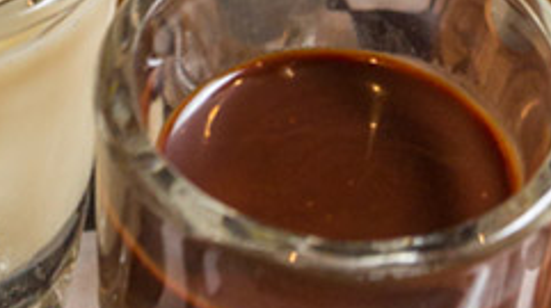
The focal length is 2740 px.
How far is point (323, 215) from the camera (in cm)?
27.6
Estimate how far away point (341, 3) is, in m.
0.30
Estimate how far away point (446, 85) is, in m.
0.29
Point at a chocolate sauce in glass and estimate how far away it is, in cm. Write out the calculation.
Position in the image: (341, 147)
Opposite edges: (168, 128), (510, 165)
Size in pixels = sqrt((510 - 168)**2 + (165 - 128)**2) = 344 px
Actual size ~ 3.6 cm
Depth = focal length * actual size / size in pixels = 2740 * 3.6 / 344 = 28.7 cm
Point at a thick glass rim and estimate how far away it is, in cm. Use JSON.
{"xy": [325, 249], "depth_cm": 26.0}
